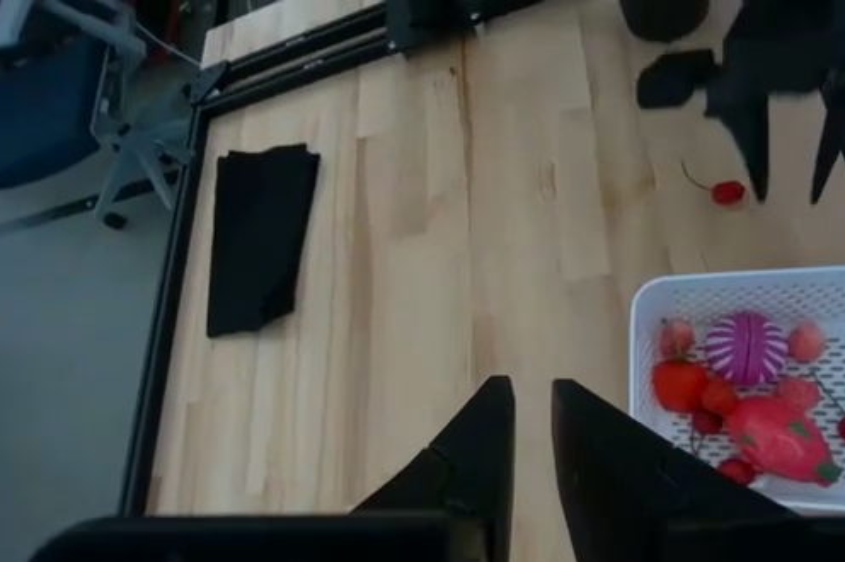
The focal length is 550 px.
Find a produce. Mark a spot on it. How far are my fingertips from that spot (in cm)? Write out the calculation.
Where the fingertips would meet: at (532, 408), depth ≈ 11.0 cm
Produce: at (777, 436), depth ≈ 36.7 cm
Forward = object depth - fingertip depth = 36.7 - 11.0 = 25.7 cm
Right of the fingertips ≈ 18.9 cm
Down from the fingertips ≈ 6.4 cm
Distance = √(forward² + right² + down²) = √(25.7² + 18.9² + 6.4²) = 32.5 cm
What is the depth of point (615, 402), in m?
0.460
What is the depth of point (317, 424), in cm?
55.3
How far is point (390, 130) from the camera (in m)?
0.657
